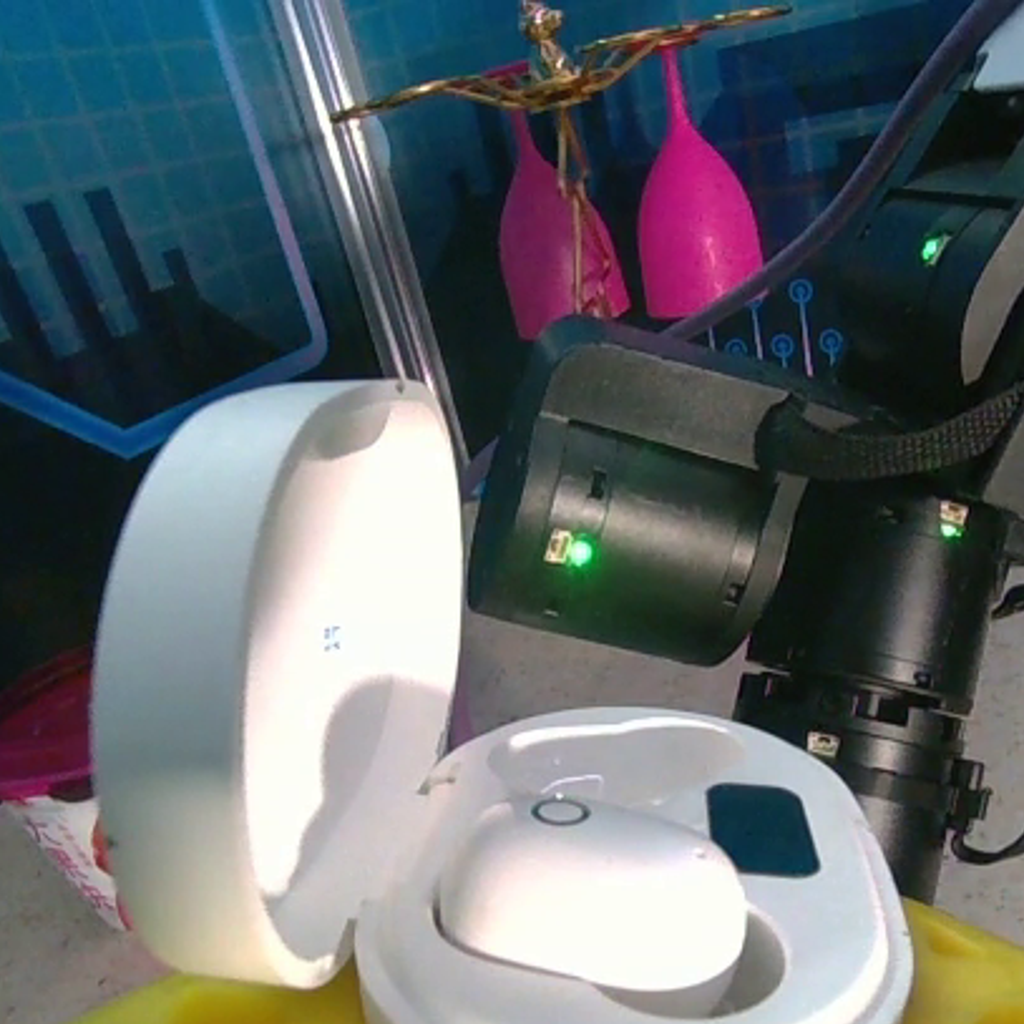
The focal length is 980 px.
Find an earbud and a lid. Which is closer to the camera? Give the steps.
Earbud: pixel (617, 899), depth ≈ 6.2 cm
Lid: pixel (31, 730), depth ≈ 38.8 cm
Compare the depths: 6.2 < 38.8
Closer: earbud
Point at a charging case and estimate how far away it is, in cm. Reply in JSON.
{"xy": [288, 806], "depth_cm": 7.4}
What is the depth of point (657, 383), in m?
0.20
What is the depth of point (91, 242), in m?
0.60
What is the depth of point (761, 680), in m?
0.24
